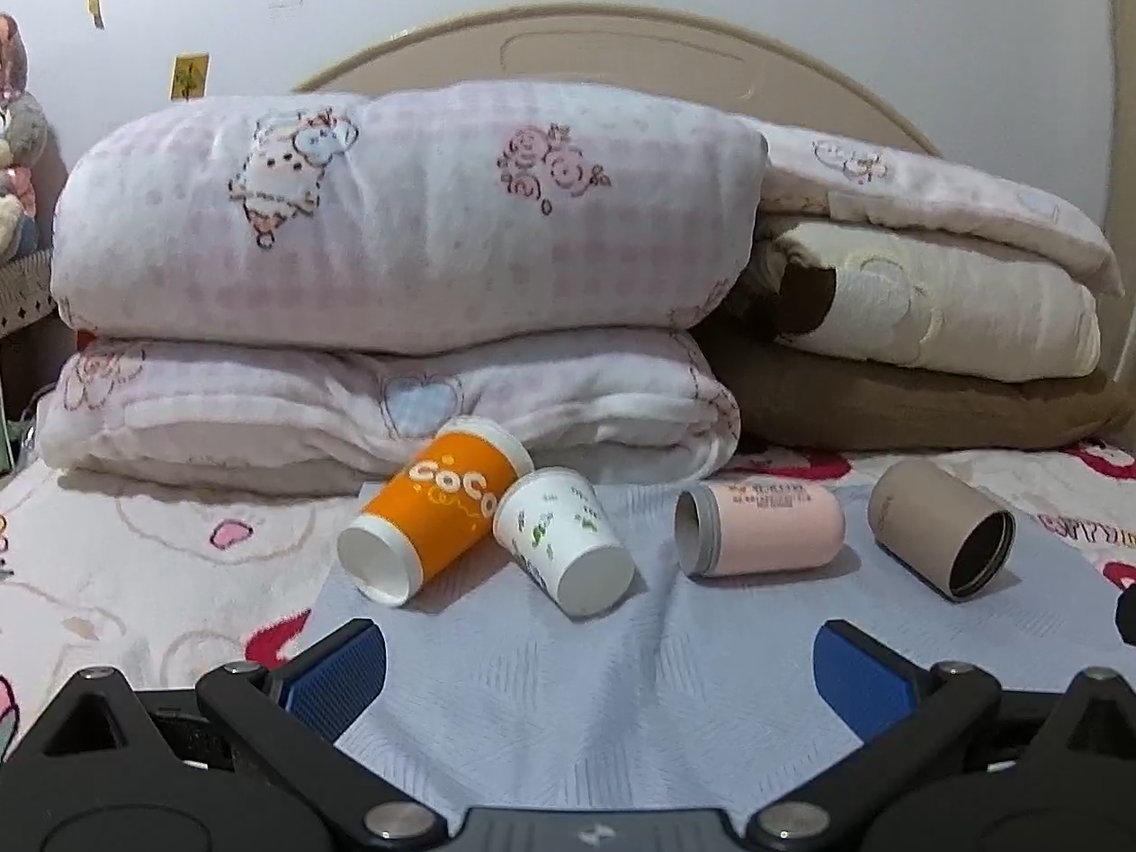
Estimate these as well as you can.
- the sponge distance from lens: sponge not found
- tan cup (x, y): (939, 538)
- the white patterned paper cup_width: 6 cm
